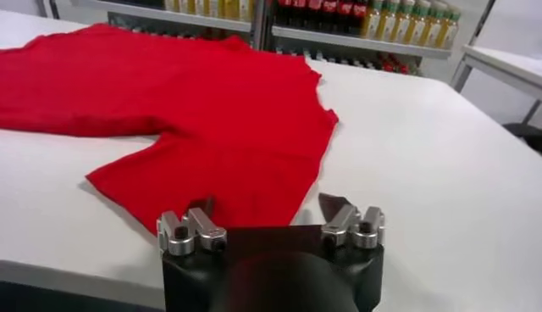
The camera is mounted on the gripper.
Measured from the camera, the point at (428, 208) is 265 mm away.
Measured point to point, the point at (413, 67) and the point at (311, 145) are 1465 mm apart.
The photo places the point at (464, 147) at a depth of 383 mm.
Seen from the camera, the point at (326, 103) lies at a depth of 426 mm.
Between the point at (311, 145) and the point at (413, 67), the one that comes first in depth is the point at (311, 145).
